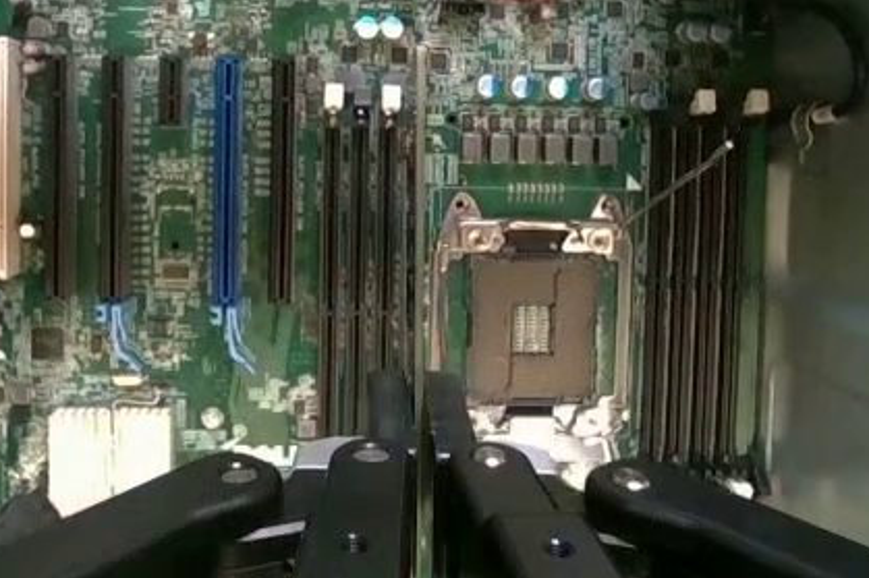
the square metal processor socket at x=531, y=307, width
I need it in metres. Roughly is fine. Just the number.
0.05
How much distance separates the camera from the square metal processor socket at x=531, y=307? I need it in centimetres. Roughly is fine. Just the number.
32
